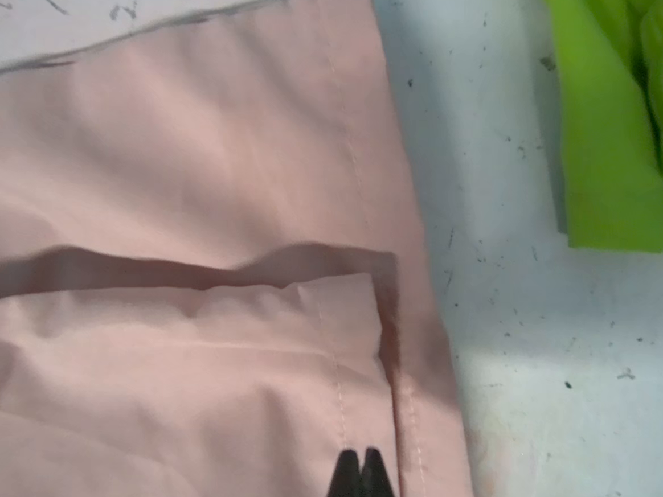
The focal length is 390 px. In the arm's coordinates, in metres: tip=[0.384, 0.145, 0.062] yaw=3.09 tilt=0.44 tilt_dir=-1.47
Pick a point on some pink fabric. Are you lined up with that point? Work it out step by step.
Pink fabric: pixel (192, 156)
Going straight down, the gripper lands at: (356, 408)
Error right in the image ≈ -0.055 m
Error up in the image ≈ 0.077 m
Image right, in the arm's axes = (cos(yaw), sin(yaw)) = (cos(3.09), sin(3.09)) = (-0.999, 0.052)
Image up, in the arm's axes = (-sin(yaw), cos(yaw)) = (-0.052, -0.999)
Move = error right · image right + error up · image up = -0.055 · (-0.999, 0.052) + 0.077 · (-0.052, -0.999) = (0.051, -0.080) m
New position = tip + move = (0.384, 0.145) + (0.051, -0.080) = (0.435, 0.065) m
Distance to move = √(0.051² + (-0.080)²) = 0.095 m
Lined up (within 0.02 m)? 0.095 ≥ 0.02, so no
